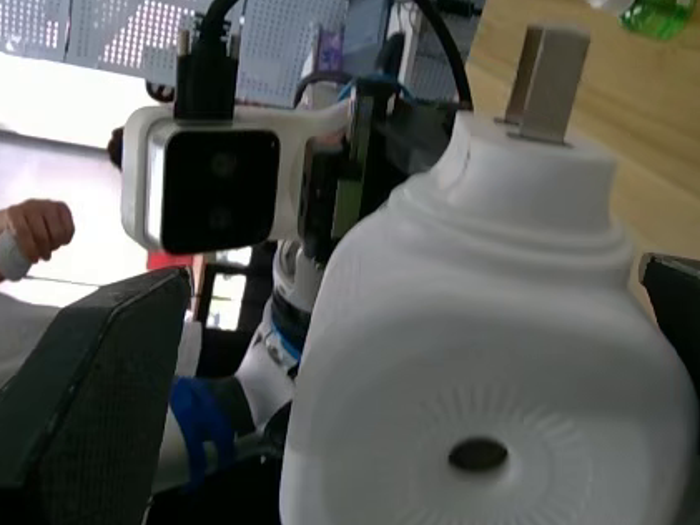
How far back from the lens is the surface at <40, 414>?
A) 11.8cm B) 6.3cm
B
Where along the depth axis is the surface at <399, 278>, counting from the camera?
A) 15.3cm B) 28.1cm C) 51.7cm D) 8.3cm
D
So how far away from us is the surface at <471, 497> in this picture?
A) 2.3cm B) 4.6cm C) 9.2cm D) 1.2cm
C
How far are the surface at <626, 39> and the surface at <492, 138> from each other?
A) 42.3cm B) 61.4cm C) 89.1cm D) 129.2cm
A
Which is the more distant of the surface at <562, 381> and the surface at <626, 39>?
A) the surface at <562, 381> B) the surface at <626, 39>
B
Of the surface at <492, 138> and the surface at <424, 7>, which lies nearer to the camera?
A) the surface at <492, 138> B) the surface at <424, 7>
A
